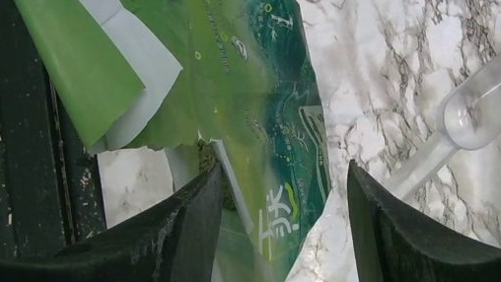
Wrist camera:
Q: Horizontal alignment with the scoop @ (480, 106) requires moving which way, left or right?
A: Right for the scoop @ (480, 106).
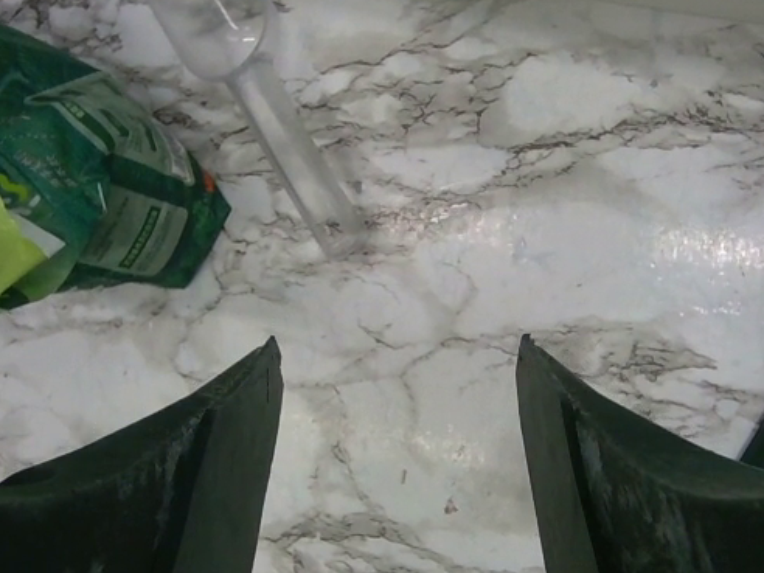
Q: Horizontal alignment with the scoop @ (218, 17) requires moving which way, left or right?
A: Left for the scoop @ (218, 17).
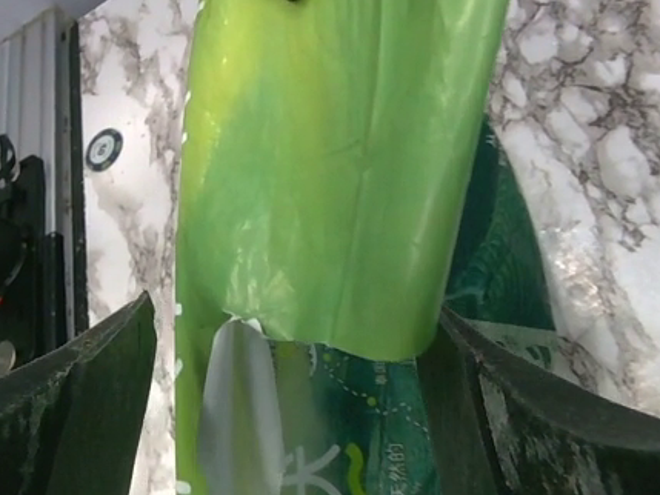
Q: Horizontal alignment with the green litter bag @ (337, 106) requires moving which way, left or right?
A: Right for the green litter bag @ (337, 106).
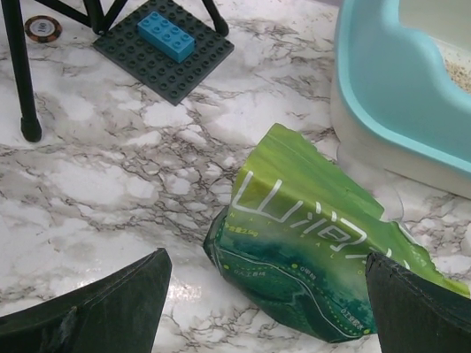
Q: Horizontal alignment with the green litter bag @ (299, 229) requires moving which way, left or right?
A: Right for the green litter bag @ (299, 229).
